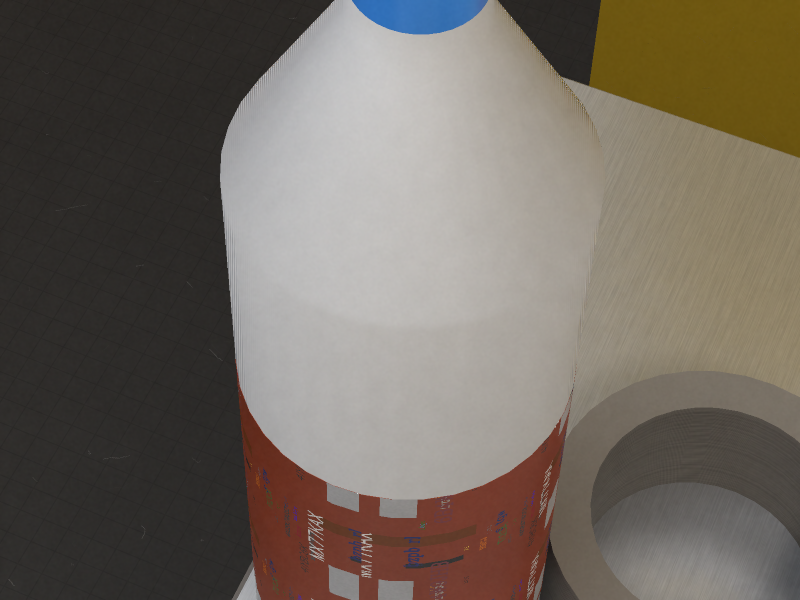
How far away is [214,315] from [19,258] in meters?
0.148

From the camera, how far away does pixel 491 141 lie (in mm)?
449

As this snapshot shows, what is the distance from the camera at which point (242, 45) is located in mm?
1636

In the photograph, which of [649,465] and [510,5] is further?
[510,5]

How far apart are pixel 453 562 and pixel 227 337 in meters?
0.937

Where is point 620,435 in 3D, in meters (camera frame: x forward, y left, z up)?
(0.664, -0.068, -0.042)

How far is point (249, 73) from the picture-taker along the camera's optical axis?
1620 mm

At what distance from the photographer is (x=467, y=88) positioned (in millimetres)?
441

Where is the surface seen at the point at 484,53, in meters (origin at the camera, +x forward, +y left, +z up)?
(0.441, -0.017, 0.051)

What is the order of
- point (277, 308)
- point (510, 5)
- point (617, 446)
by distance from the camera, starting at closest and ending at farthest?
point (277, 308)
point (617, 446)
point (510, 5)

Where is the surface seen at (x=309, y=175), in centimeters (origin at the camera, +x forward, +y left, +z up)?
(45.6, 1.9, 2.7)

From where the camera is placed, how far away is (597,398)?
0.727 meters

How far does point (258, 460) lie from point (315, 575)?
4.1cm

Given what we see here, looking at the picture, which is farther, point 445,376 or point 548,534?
point 548,534

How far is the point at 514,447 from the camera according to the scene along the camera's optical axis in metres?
0.524

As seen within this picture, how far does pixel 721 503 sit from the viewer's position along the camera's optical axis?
2.314ft

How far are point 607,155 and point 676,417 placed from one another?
0.145 metres

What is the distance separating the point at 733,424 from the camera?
67.6 centimetres

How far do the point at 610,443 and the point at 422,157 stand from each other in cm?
23.7

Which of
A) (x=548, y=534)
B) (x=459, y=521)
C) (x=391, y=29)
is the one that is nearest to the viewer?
(x=391, y=29)

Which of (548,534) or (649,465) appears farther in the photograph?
(649,465)

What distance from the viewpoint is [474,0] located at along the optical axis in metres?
0.427

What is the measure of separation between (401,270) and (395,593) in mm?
142
